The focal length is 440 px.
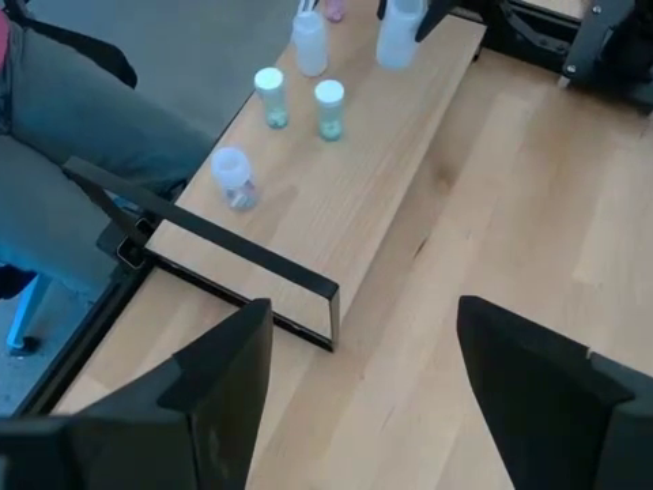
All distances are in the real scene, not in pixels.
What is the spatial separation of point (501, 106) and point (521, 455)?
50.6 cm

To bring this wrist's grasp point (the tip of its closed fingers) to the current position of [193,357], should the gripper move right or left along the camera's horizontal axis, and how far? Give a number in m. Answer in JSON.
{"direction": "left", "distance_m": 0.034}

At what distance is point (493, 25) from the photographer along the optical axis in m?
0.516

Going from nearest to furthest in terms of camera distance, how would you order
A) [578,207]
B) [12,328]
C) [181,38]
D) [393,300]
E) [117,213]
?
[117,213] → [393,300] → [578,207] → [12,328] → [181,38]

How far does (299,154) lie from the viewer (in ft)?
1.458

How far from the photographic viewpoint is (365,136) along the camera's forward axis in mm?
449

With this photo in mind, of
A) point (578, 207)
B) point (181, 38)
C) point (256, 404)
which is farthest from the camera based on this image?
point (181, 38)

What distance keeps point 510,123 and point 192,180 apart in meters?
0.362

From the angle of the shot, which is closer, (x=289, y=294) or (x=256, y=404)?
(x=256, y=404)

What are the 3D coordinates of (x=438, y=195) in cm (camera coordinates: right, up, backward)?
(12.1, 5.4, -46.8)

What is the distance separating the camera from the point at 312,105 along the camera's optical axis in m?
0.468

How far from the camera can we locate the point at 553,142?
488 millimetres

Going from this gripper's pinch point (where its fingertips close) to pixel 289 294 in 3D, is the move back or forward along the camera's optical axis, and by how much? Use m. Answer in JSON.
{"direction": "forward", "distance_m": 0.277}

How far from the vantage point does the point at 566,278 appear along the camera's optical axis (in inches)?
16.76

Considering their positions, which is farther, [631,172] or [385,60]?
[631,172]

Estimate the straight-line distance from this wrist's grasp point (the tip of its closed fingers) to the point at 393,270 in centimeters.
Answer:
33.4

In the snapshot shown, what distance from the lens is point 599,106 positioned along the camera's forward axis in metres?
0.503

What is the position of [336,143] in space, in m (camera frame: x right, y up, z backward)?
(0.011, 0.104, -0.448)

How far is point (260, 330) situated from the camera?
0.285 ft

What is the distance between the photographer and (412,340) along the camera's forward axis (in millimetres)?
410

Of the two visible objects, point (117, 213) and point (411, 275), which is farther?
point (411, 275)

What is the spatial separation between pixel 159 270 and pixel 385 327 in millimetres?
238

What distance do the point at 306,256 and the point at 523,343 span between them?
32.6cm

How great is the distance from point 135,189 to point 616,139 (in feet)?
1.654

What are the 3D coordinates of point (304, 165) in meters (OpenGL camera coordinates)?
(-0.022, 0.080, -0.439)

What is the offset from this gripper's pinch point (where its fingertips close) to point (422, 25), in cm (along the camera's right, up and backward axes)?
(6.3, 19.1, -23.0)

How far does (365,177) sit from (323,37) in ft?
0.502
